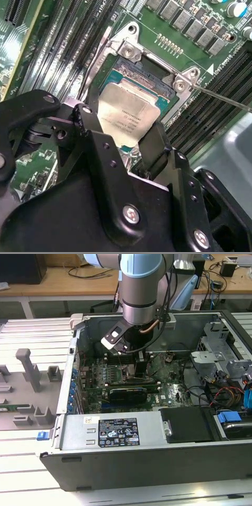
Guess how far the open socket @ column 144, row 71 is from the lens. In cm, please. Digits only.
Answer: 15.1
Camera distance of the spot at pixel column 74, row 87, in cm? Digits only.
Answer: 15.4
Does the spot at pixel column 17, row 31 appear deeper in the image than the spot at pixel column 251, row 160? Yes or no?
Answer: No.
